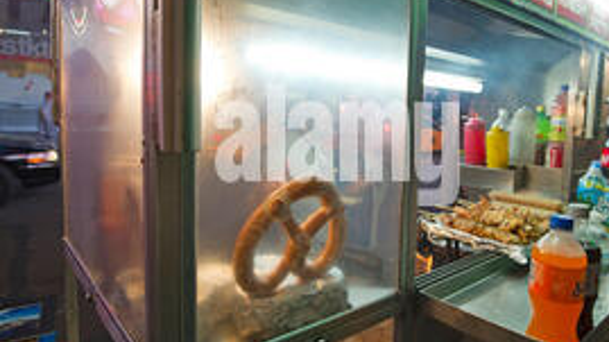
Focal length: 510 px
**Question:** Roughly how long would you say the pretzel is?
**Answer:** about 193 mm

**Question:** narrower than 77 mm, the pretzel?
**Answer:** nope

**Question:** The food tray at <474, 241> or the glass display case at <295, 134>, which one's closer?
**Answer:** the glass display case

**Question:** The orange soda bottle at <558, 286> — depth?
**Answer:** about 739 mm

